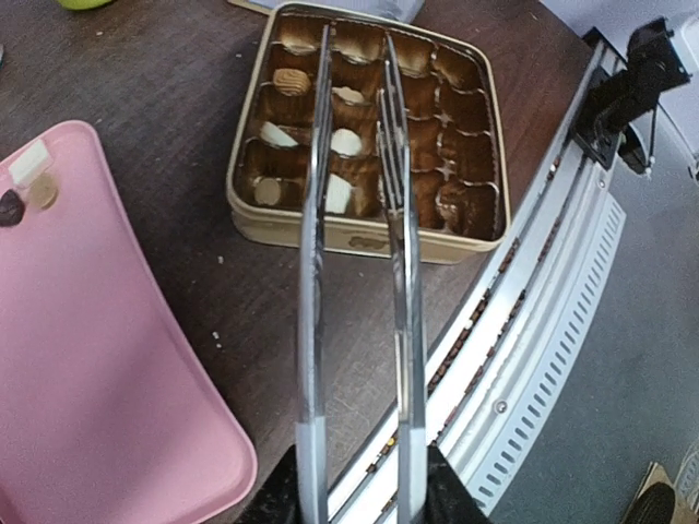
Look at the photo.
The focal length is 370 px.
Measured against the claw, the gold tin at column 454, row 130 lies right.
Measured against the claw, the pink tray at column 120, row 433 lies left.
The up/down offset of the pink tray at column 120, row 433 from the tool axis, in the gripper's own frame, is 9.1 centimetres down.
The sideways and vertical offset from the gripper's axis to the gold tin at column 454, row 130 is 6.7 centimetres right and 7.9 centimetres up.
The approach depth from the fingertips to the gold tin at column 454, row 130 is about 21.1 centimetres.
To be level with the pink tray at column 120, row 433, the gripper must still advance 6.7 centimetres.
